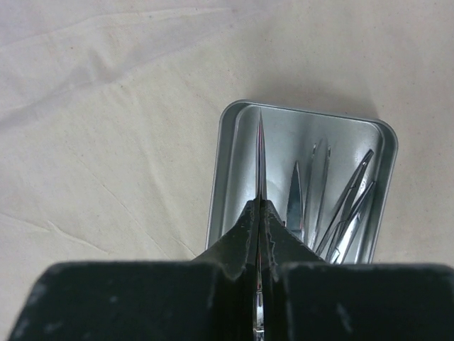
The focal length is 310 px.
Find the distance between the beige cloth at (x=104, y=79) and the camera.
approx. 19.2 cm

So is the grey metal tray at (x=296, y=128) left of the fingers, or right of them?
right

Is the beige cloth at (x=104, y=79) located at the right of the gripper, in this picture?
no

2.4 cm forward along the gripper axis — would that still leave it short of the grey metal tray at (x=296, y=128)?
yes

